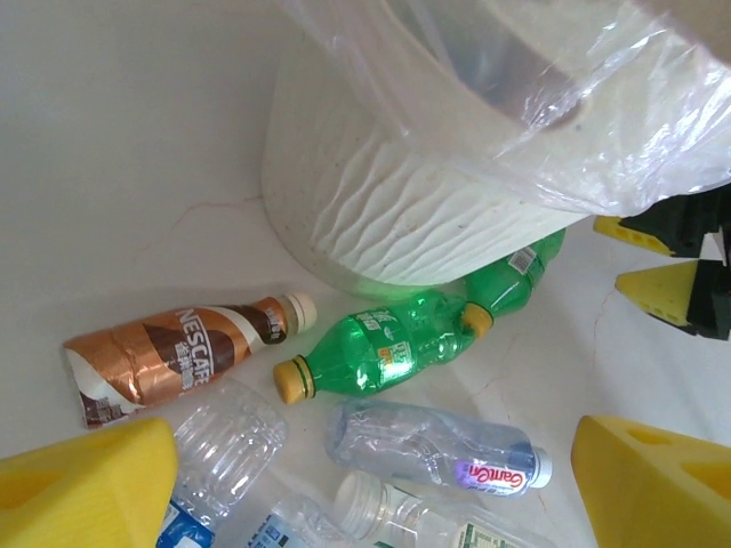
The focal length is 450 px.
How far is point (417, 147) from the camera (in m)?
0.198
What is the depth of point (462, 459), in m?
0.324
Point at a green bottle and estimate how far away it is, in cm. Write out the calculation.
Pixel: (374, 348)
Edge pixels: (366, 311), (395, 384)
Apparent size = √((395 − 366)² + (384 − 311)²) = 79 px
Physical size ≈ 5.8 cm
Depth = focal length × physical size ÷ apparent size = 450 × 5.8 ÷ 79 = 33.0 cm
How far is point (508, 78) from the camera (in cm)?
15.1
